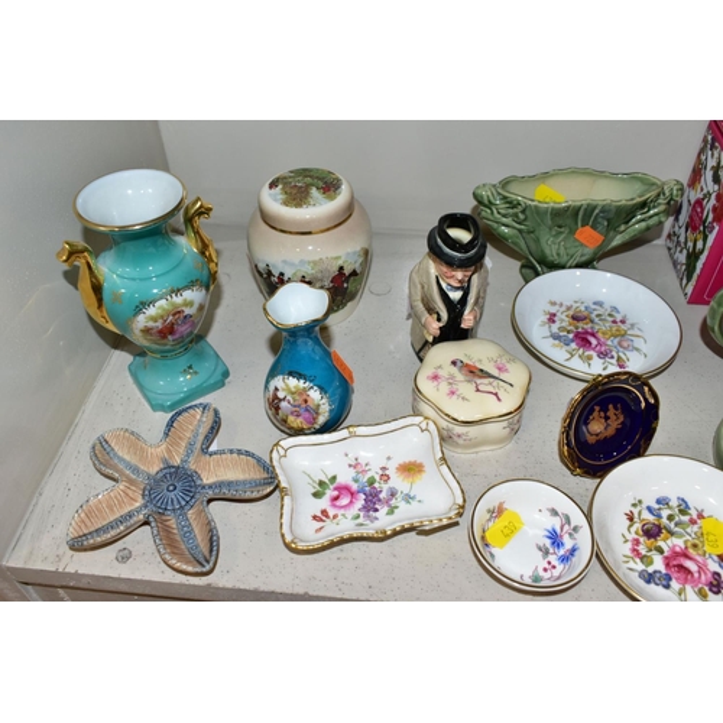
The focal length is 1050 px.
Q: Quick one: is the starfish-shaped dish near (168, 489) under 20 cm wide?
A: yes
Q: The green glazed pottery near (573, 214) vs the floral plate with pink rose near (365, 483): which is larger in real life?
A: the green glazed pottery
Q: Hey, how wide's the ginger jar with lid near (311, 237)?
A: 8.5 cm
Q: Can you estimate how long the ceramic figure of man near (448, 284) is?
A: 9.9 cm
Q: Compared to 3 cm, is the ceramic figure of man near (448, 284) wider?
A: yes
